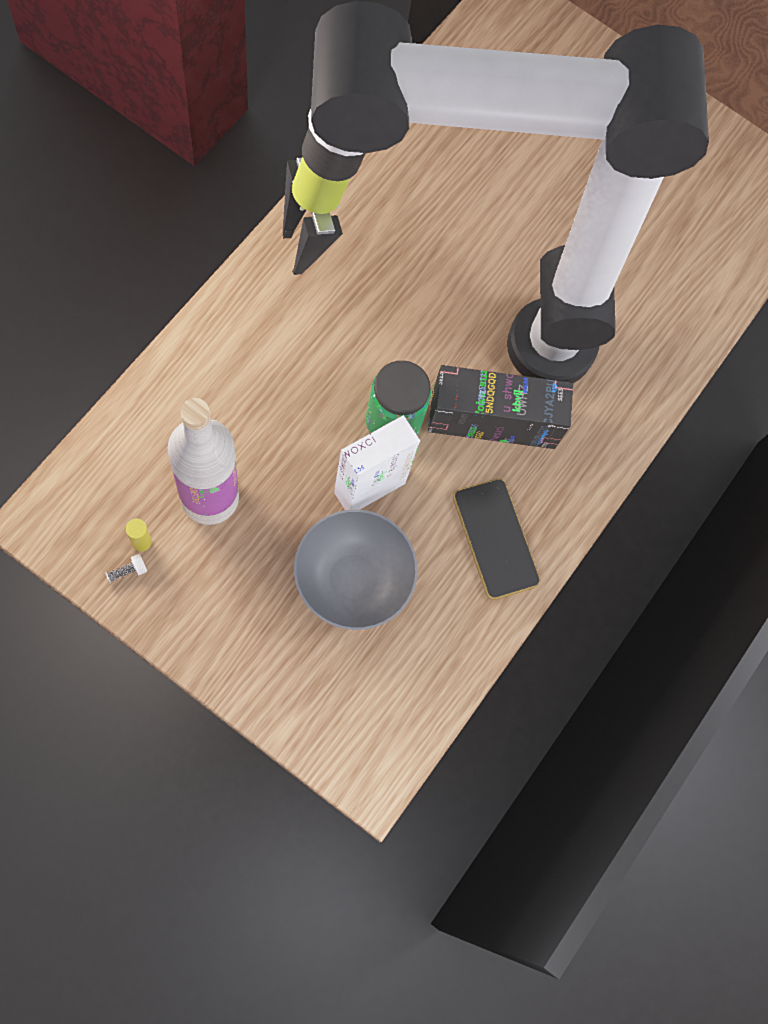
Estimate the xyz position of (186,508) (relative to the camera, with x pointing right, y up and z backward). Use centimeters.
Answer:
(-24.9, 0.4, -147.7)

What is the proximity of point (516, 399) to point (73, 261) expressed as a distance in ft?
4.369

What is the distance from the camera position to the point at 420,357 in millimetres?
1605

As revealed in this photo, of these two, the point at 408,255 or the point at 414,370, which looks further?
the point at 408,255

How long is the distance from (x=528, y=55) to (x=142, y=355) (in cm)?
69.6

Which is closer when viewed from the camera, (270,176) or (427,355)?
(427,355)

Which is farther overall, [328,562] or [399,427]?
[328,562]

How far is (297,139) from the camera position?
2608 mm

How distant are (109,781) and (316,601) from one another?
911 mm

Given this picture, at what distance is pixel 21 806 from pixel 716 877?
4.297 feet

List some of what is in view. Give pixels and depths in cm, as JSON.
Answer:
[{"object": "box", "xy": [500, 407], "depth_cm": 149.7}, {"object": "bolt", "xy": [127, 569], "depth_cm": 146.5}]

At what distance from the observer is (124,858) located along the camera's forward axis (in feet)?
7.030

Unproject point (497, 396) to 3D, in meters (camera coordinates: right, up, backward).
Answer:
(0.145, 0.148, -1.501)

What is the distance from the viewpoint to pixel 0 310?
2427 millimetres

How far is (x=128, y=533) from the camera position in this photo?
1432 mm

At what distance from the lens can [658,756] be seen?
4.664 ft

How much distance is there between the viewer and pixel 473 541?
152.8 centimetres

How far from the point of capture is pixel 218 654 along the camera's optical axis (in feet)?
4.803
